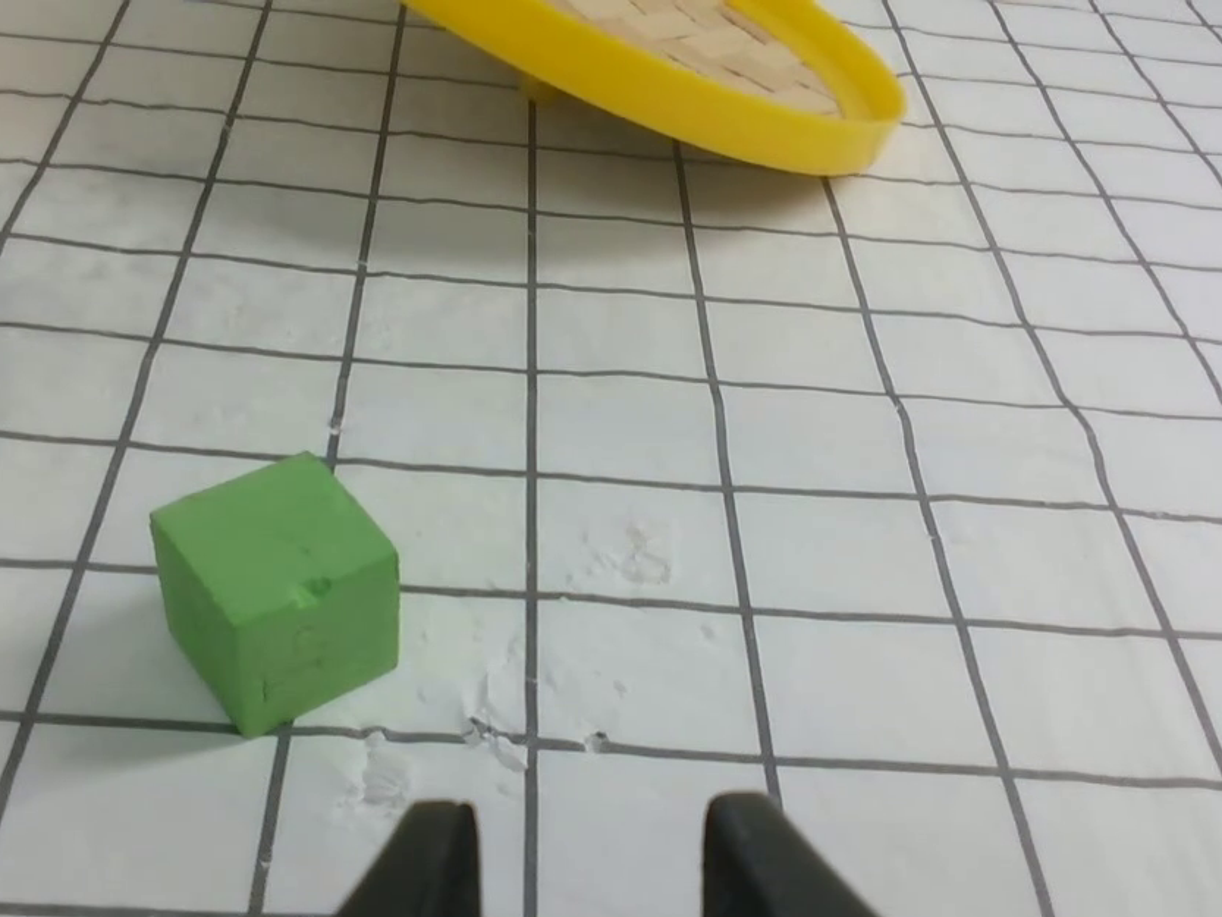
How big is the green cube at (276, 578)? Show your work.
Physical size ~ 4.6 cm
Opposite edges: (228, 481), (334, 695)
Apparent size = sqrt((334 - 228)**2 + (695 - 481)**2) = 239 px
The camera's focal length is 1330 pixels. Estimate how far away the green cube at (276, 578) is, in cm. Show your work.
Depth = focal length * physical size / apparent size = 1330 * 4.6 / 239 = 25.6 cm
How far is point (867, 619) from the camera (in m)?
0.291
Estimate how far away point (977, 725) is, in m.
0.273
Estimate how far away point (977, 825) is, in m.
0.255
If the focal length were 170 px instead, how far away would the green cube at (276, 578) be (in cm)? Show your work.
Depth = focal length * physical size / apparent size = 170 * 4.6 / 239 = 3.3 cm
